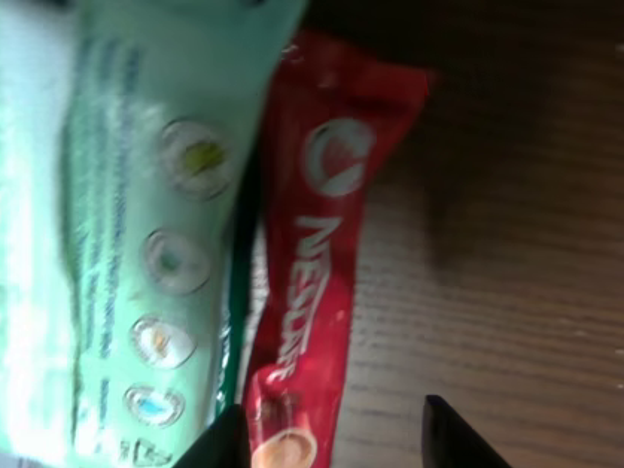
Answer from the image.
Operator: How far must you still advance to be level with the red packet at (x=347, y=99)?
Robot: 2.2 centimetres
Operator: Can you confirm the jaws are lined up with the red packet at (x=347, y=99) to within 2.9 centimetres? Write 1 for yes and 0 for no.
Robot: 0
Operator: Can you confirm the jaws are lined up with the pale green wipes packet at (x=177, y=58) to within 4.2 centimetres? Write 1 for yes and 0 for no.
Robot: 0
Operator: What's the remaining forward stroke to the pale green wipes packet at (x=177, y=58)?
Robot: 0.6 centimetres
